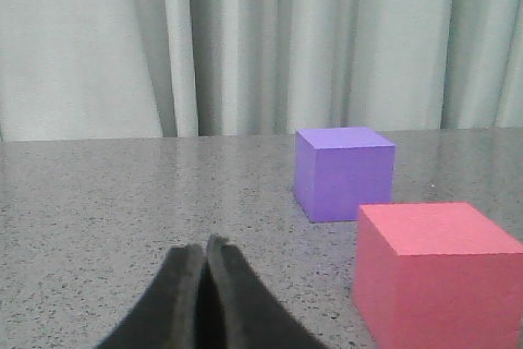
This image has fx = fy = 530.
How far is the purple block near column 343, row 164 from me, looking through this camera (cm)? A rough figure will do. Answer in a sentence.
From where the picture was taken, the purple block near column 343, row 164 is about 40cm away.
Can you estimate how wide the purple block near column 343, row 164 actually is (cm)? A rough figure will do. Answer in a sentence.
The real-world width of the purple block near column 343, row 164 is close to 8cm.
